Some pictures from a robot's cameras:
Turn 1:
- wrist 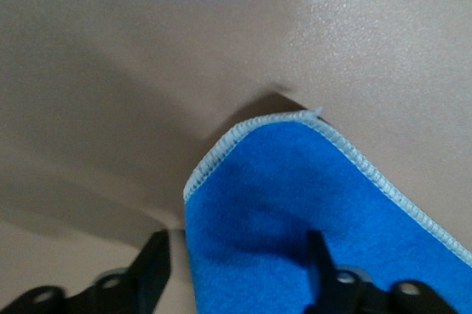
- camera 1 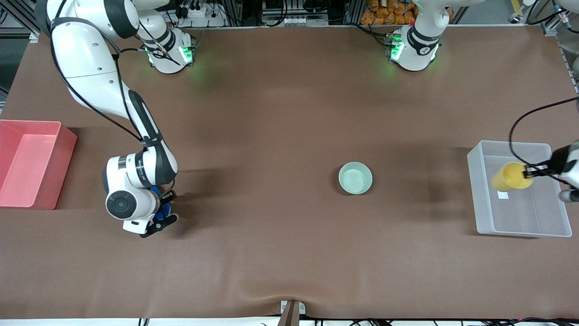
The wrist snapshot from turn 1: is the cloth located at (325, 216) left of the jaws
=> no
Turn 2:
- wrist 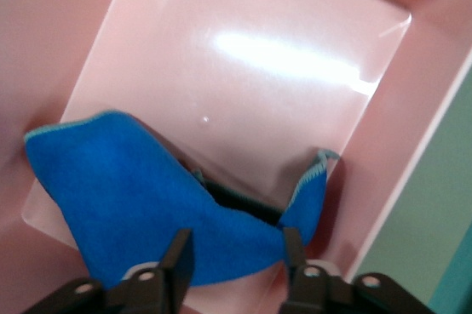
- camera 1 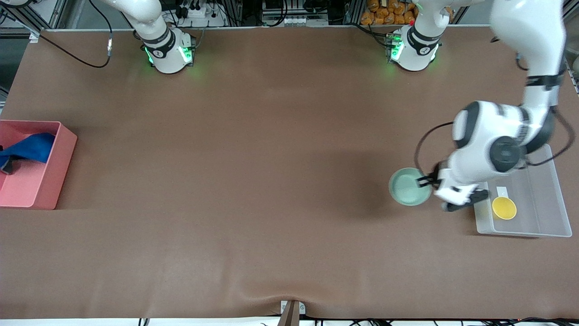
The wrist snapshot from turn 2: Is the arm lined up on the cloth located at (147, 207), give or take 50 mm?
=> no
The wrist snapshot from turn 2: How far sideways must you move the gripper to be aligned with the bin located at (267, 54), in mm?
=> 17 mm to the right
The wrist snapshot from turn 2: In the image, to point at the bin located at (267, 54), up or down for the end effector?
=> up
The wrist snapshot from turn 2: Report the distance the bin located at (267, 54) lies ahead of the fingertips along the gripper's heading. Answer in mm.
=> 106 mm
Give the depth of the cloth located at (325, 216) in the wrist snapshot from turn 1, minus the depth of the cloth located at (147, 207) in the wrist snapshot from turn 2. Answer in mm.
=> -72 mm
